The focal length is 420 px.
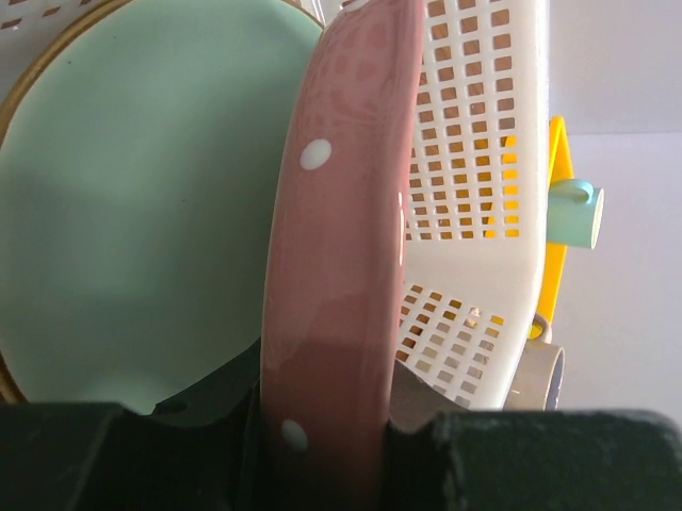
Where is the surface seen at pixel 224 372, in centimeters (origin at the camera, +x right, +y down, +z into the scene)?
(-2.8, 2.5, 9.3)

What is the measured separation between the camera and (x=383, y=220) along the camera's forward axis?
6.9cm

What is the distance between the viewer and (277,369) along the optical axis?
0.071 meters

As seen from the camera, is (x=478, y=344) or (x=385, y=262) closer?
(x=385, y=262)

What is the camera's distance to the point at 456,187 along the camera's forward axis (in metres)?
0.254

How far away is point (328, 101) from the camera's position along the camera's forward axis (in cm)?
7.4

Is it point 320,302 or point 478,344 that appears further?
point 478,344

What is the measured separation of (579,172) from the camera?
0.805 meters

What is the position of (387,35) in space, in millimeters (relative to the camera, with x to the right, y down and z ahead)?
(7, -41, 75)

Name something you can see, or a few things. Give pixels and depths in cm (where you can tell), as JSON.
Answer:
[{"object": "plastic bin", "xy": [474, 160], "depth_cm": 23.9}, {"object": "pink dotted plate", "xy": [341, 245], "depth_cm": 6.9}, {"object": "mint plate", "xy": [139, 202]}]

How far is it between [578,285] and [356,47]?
82.2 cm

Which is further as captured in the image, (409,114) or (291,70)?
(291,70)

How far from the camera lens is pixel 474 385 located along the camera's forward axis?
0.232m

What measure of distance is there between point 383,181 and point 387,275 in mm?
16

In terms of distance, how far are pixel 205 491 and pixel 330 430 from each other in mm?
21

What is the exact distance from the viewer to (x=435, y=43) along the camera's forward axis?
20.5cm

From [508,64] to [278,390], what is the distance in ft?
0.650

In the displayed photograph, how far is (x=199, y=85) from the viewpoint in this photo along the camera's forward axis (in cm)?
14.0
